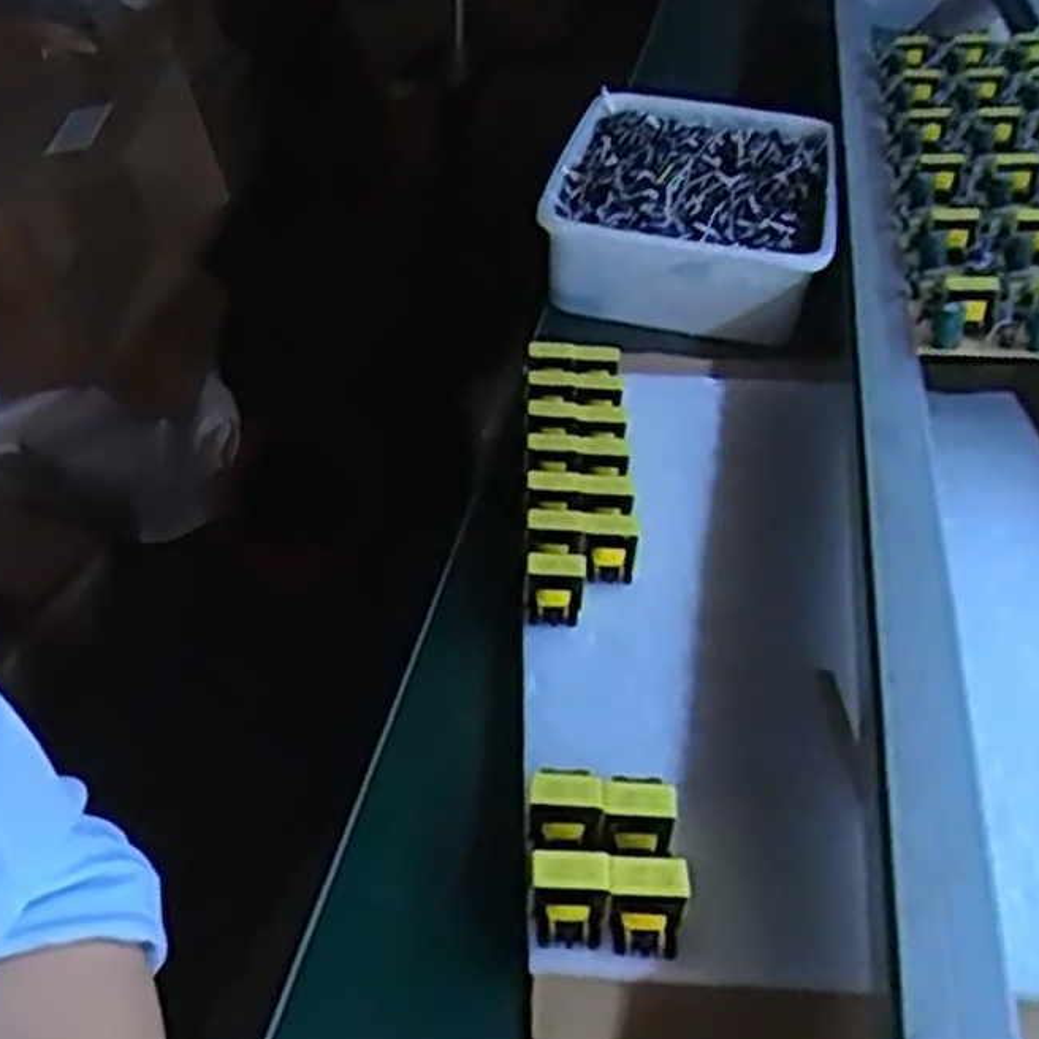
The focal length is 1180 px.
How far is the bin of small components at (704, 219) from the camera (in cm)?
68.4
